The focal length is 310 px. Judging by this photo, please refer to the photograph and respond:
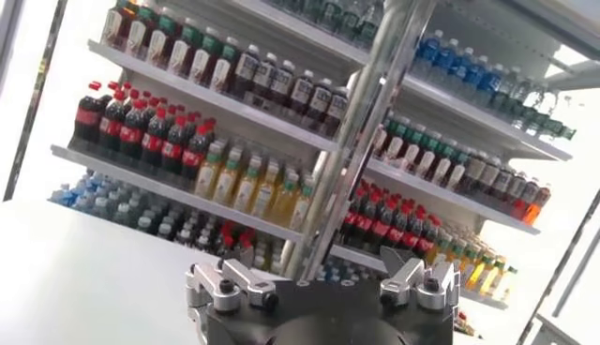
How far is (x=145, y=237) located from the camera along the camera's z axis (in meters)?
0.573

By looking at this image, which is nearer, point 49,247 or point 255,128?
point 49,247

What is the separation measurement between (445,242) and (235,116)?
1034mm

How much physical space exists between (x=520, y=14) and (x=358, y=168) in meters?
0.875

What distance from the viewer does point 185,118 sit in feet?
3.691

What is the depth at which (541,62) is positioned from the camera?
1.475 metres

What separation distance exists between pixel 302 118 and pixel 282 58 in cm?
37.5

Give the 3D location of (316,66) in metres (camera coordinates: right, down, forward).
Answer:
(0.059, -0.476, 1.343)

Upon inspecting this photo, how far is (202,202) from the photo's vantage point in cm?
106.9

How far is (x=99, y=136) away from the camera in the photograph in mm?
1019

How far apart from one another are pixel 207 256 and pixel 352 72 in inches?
37.68

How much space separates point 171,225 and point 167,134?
1.097 feet

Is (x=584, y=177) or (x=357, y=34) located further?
(x=584, y=177)

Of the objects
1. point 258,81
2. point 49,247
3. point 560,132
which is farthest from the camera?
point 560,132

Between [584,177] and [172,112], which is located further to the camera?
[584,177]

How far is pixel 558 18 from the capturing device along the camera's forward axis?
1.141 metres

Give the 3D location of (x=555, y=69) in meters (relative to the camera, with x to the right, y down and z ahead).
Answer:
(1.234, -0.515, 1.489)

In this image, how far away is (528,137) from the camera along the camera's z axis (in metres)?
1.266

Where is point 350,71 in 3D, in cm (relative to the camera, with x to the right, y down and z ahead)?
(19.4, -42.5, 126.4)

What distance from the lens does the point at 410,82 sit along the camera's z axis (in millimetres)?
1171

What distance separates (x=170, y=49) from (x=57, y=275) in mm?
851

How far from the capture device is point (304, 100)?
3.679ft

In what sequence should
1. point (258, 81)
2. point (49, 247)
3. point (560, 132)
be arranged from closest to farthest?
point (49, 247)
point (258, 81)
point (560, 132)
